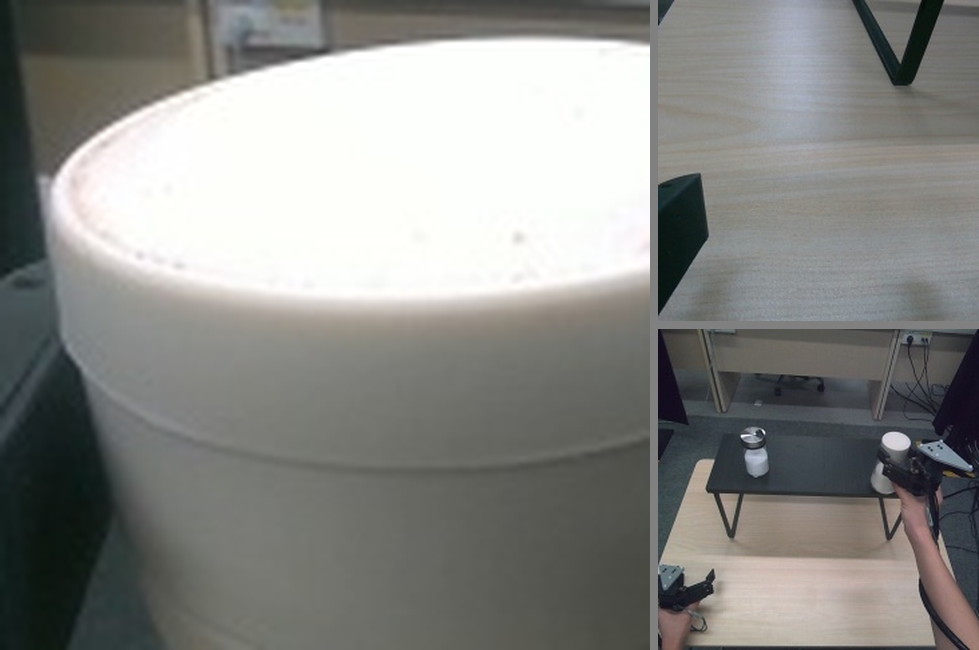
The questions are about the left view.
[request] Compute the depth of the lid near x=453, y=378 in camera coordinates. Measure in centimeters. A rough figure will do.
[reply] ~6 cm.
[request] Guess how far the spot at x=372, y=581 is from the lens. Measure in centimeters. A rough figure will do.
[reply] ~7 cm.
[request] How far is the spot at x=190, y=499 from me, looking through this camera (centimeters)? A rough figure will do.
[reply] ~7 cm.
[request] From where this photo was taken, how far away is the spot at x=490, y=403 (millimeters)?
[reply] ~61 mm.
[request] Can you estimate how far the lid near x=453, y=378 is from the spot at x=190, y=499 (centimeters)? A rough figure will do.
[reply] ~2 cm.
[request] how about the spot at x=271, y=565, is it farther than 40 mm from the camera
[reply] Yes.
